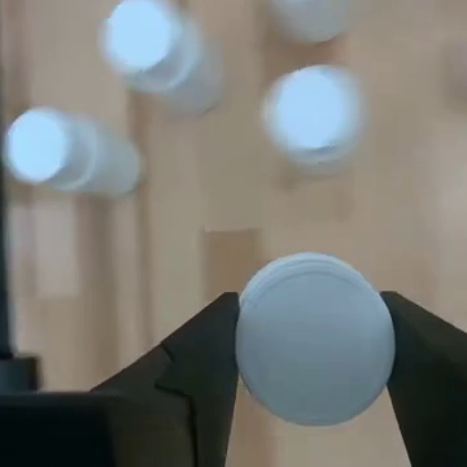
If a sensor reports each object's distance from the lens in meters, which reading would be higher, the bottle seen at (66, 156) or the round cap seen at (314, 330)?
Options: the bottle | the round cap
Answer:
the bottle
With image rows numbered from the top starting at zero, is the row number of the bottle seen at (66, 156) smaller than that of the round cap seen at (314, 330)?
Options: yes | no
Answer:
yes
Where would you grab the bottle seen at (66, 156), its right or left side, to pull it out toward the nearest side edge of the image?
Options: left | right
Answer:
left
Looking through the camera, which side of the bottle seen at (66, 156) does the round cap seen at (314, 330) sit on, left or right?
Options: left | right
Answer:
right
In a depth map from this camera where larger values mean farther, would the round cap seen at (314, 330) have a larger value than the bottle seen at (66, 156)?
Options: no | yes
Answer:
no
